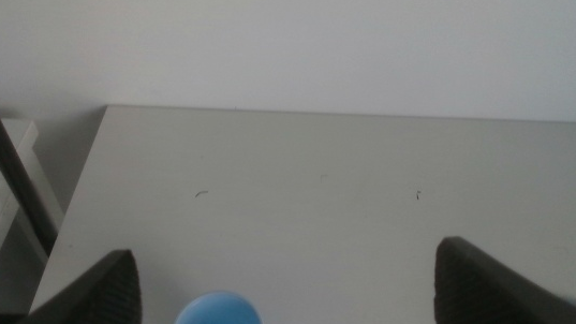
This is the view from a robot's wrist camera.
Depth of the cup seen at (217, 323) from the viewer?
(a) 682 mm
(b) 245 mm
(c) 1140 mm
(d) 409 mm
d
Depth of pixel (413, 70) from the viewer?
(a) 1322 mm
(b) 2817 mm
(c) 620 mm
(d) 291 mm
c
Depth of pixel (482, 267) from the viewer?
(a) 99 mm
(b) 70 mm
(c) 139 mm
a
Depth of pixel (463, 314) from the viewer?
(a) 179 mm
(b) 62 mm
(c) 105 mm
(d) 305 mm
c
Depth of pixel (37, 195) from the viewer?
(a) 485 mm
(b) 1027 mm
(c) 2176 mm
a
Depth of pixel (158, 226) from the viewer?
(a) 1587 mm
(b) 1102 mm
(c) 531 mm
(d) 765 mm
c
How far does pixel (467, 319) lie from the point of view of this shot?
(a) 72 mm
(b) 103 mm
b
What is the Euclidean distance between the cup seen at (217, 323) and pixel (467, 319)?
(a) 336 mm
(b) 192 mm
a
